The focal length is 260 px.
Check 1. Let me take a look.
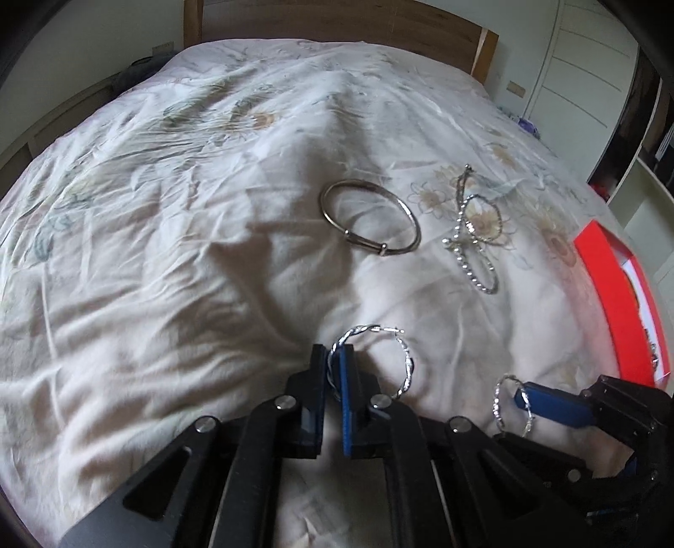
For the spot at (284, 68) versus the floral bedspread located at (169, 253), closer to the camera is the floral bedspread located at (169, 253).
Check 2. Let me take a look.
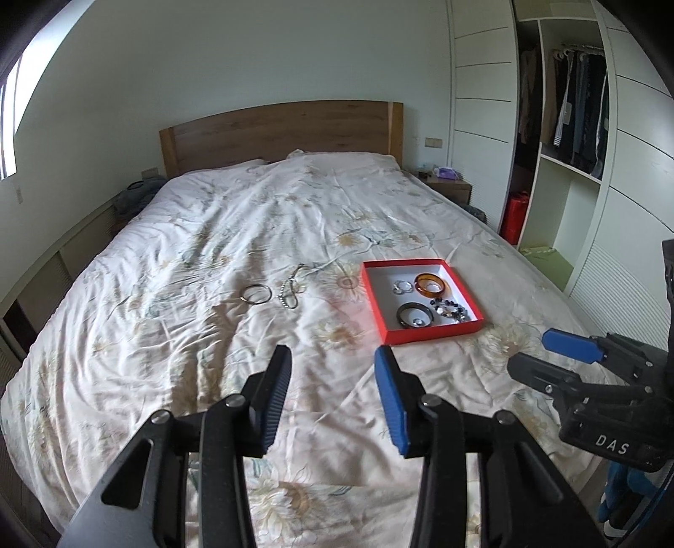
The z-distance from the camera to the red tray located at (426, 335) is 43 centimetres.
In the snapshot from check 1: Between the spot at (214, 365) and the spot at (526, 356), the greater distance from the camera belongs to the spot at (526, 356).
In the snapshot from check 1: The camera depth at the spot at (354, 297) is 13 centimetres.
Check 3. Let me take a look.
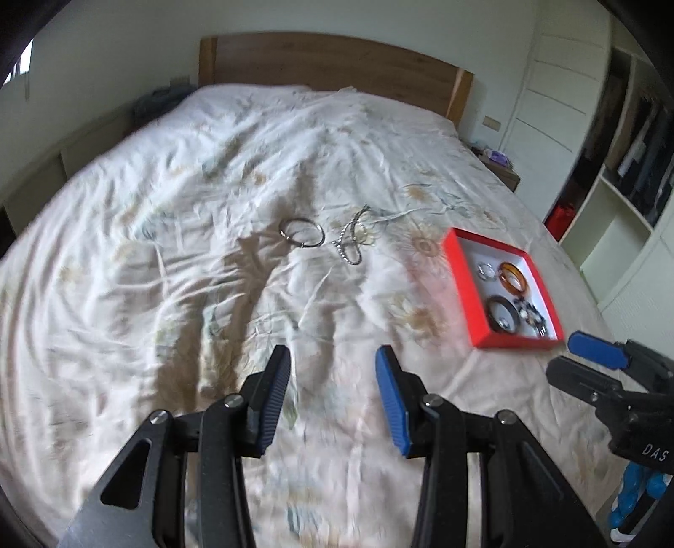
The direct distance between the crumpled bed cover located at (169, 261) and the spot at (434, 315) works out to 37 centimetres.
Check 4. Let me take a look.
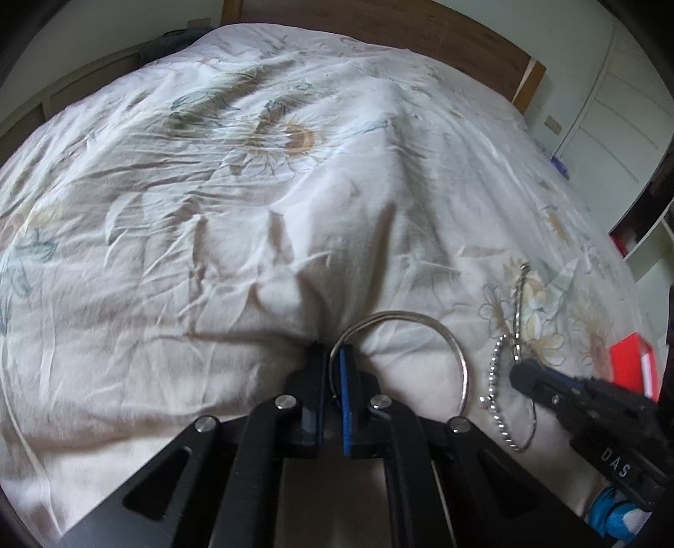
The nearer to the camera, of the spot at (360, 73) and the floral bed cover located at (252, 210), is the floral bed cover located at (252, 210).
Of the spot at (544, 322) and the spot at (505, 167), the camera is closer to the spot at (544, 322).
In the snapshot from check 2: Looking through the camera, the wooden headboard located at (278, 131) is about 162 centimetres away.
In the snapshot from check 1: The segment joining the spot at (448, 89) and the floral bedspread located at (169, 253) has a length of 109 centimetres.
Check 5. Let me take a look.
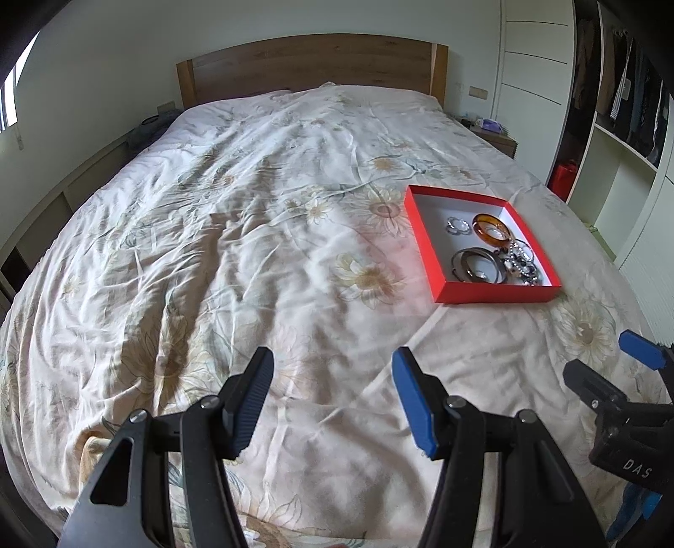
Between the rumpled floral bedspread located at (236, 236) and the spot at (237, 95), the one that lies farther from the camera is the spot at (237, 95).
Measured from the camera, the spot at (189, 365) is 24 centimetres away.
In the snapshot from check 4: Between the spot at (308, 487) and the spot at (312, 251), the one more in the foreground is the spot at (308, 487).
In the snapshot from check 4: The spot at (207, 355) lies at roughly 8 centimetres from the camera.
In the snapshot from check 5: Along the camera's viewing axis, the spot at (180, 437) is 6 centimetres out.
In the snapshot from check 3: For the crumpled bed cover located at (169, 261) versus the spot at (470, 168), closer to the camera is the crumpled bed cover located at (169, 261).
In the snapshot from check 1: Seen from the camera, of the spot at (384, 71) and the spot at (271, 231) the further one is the spot at (384, 71).
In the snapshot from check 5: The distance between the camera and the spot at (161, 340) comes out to 25 centimetres.
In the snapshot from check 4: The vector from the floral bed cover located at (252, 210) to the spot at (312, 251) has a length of 5 centimetres.
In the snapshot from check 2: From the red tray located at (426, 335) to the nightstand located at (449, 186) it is 171 centimetres.
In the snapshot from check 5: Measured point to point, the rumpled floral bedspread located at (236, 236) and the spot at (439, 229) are 31 centimetres apart.
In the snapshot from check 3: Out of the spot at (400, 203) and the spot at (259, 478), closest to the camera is the spot at (259, 478).
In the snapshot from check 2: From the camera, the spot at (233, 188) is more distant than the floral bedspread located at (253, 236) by 50 centimetres.
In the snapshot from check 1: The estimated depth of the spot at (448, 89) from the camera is 72 centimetres.
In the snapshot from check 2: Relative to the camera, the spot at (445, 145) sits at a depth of 190 centimetres.
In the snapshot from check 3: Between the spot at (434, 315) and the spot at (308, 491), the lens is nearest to the spot at (308, 491).
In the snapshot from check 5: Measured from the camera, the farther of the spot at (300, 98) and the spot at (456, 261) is the spot at (300, 98).
